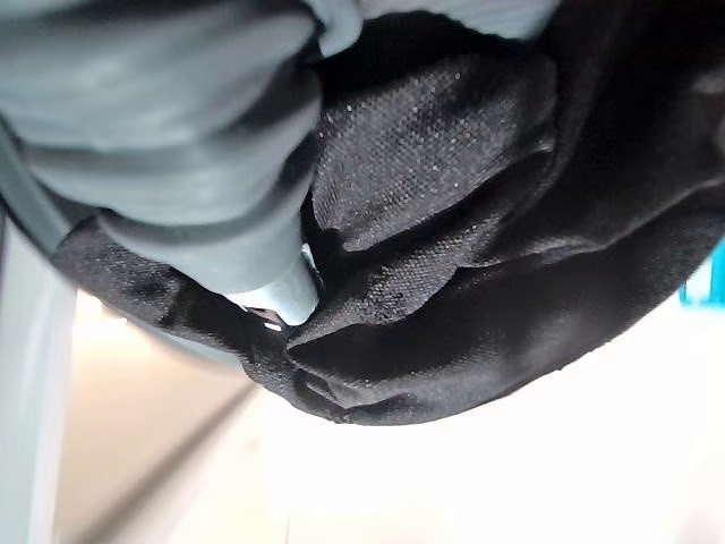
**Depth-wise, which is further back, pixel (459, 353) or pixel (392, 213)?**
pixel (459, 353)

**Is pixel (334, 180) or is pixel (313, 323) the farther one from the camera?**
pixel (313, 323)

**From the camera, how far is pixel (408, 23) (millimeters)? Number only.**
62

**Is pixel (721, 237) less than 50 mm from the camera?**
no

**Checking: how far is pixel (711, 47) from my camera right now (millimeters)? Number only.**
68

